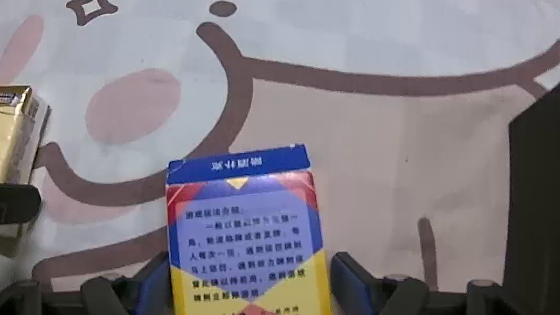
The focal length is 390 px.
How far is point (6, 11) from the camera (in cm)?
21.5
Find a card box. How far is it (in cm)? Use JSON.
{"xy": [248, 261], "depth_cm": 13.0}
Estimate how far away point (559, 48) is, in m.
0.19
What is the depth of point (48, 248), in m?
0.17
